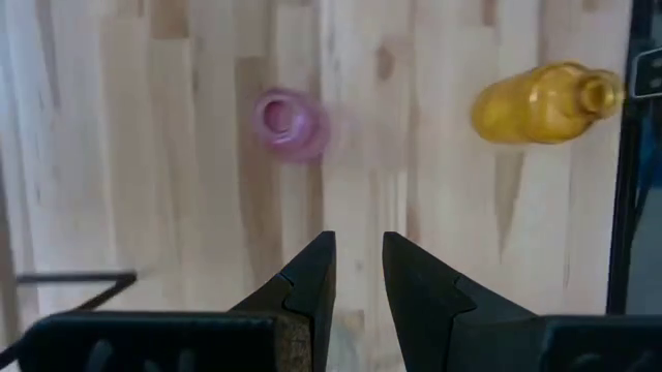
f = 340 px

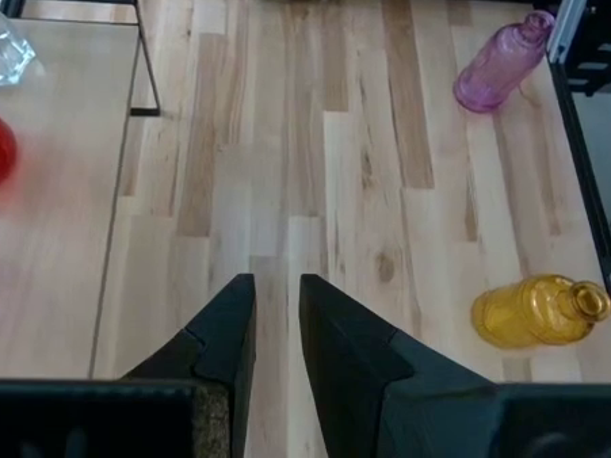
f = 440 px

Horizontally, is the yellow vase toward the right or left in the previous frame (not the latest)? right
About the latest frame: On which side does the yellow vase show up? right
